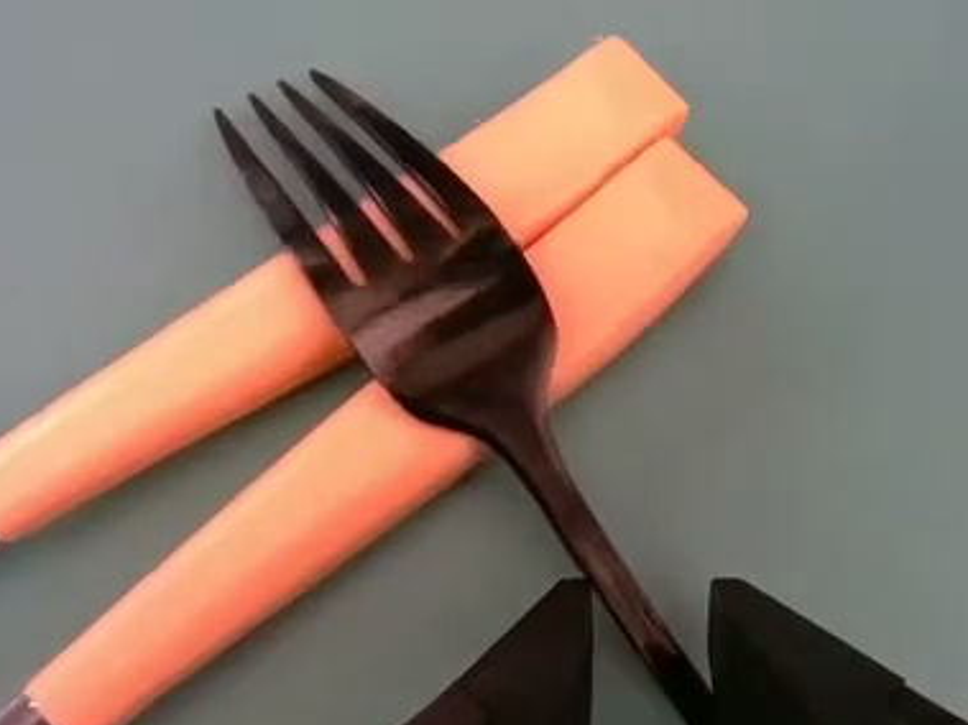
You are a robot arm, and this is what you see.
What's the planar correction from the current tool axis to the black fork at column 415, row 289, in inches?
Left: 1.2 in, up: 1.6 in.
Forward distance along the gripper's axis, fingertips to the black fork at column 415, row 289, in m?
0.011 m.
